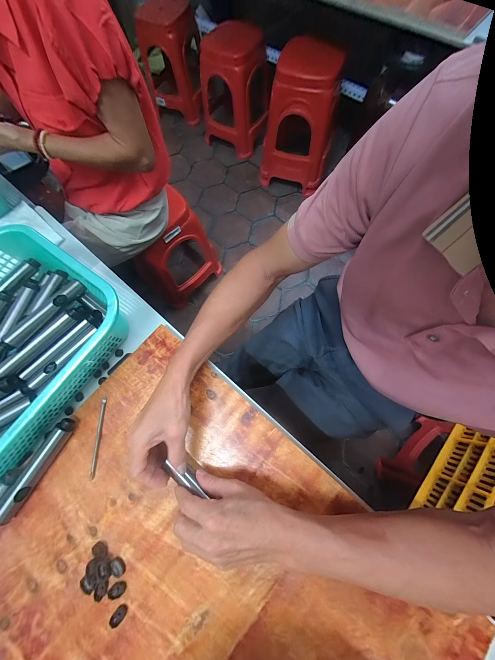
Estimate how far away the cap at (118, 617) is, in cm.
30.0
